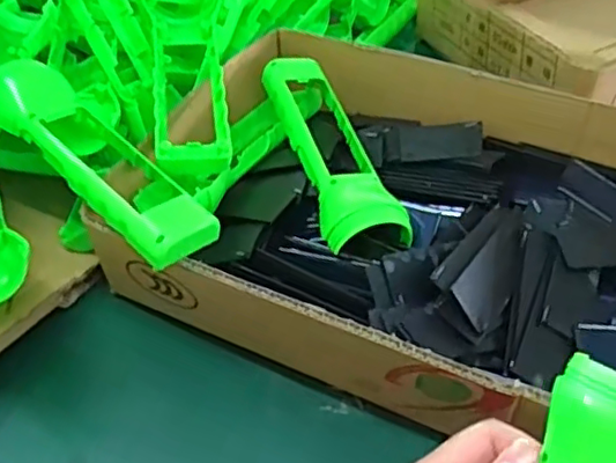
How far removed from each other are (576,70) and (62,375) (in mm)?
376

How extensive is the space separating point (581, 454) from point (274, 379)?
0.624 feet

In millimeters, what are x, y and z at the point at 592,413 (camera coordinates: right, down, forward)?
(102, 65, 251)

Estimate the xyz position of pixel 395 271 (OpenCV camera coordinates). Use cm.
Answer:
(4.7, 2.1, 37.7)

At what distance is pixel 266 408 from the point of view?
39.0cm

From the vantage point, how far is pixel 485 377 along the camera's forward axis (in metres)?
0.307

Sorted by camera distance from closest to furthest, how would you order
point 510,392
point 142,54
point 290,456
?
1. point 510,392
2. point 290,456
3. point 142,54

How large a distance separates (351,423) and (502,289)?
10.9 centimetres

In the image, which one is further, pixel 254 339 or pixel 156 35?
pixel 156 35

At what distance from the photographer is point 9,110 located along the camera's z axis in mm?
401

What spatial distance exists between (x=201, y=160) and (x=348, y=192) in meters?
0.084

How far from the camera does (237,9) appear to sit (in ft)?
1.619

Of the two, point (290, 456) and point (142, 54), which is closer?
point (290, 456)

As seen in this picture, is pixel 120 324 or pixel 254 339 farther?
pixel 120 324

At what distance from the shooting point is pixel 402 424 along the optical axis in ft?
1.231

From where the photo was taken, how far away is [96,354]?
1.393 ft

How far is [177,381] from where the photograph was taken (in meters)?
0.404

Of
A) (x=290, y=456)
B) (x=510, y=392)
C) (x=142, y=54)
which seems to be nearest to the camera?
(x=510, y=392)

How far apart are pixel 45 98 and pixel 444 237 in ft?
0.797

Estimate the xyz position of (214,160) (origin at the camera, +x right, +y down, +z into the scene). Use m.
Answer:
(-0.052, -0.040, 0.399)

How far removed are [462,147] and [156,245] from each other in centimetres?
21.7

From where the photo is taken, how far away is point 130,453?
377 mm

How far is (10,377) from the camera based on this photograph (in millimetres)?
411
